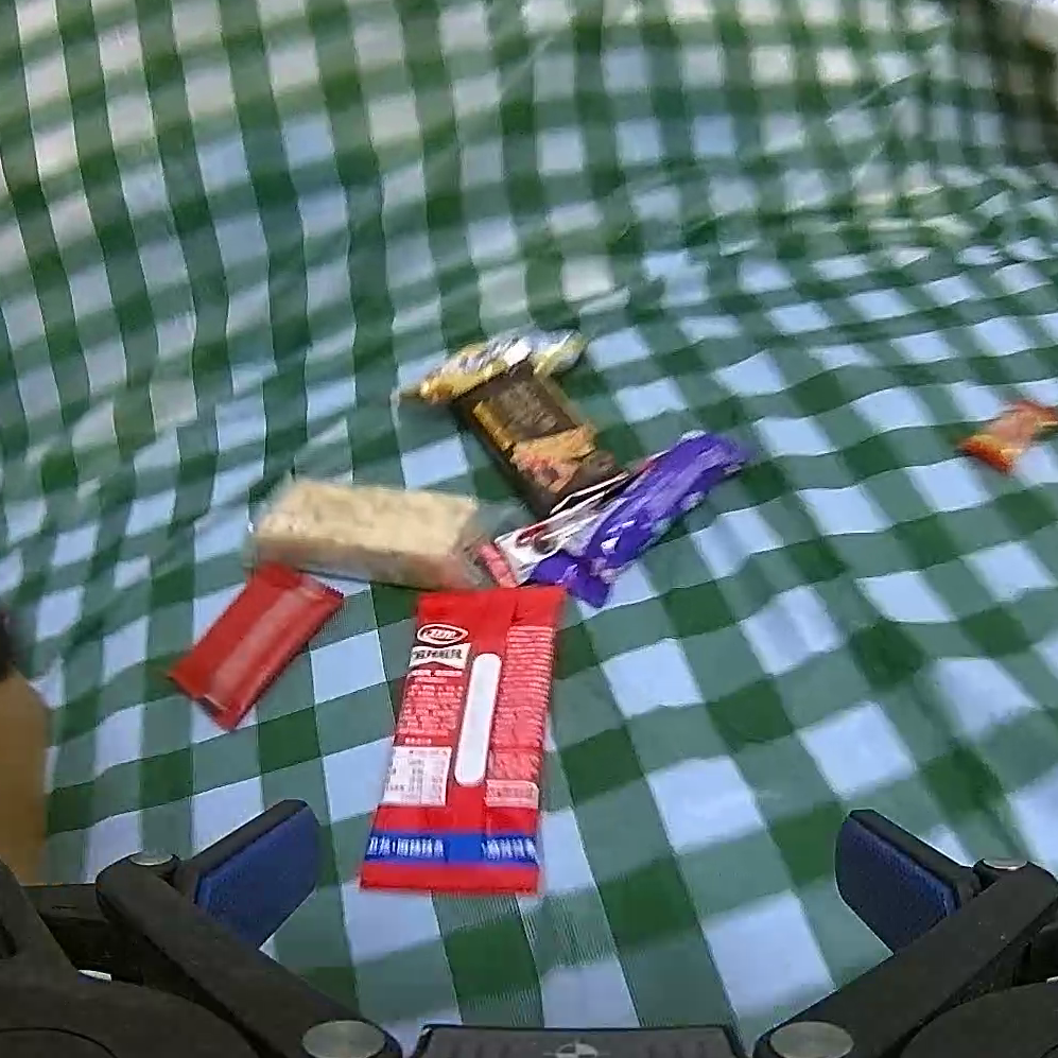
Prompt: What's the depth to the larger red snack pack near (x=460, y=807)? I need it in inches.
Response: 10.5 inches

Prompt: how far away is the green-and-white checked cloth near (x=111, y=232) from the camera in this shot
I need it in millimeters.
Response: 424 millimeters

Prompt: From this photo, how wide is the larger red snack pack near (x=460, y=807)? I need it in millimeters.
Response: 55 millimeters

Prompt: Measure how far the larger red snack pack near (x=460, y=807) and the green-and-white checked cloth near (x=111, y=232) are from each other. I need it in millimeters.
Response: 458 millimeters

